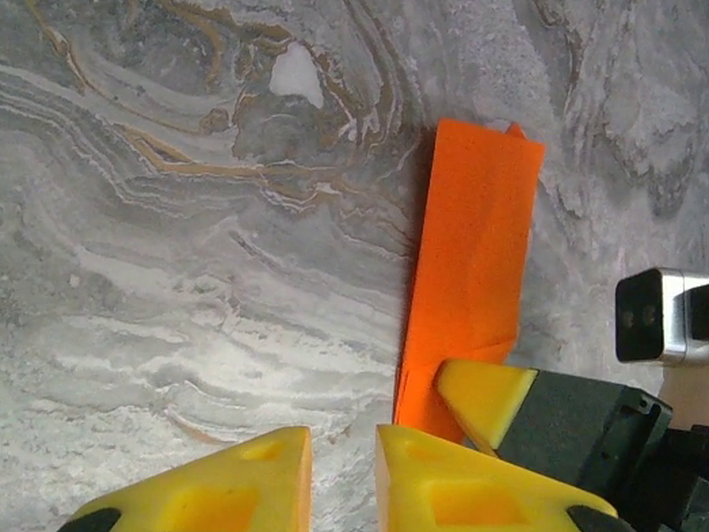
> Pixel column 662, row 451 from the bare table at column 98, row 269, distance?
211 millimetres
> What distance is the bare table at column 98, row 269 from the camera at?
130 millimetres
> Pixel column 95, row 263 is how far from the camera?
129 millimetres
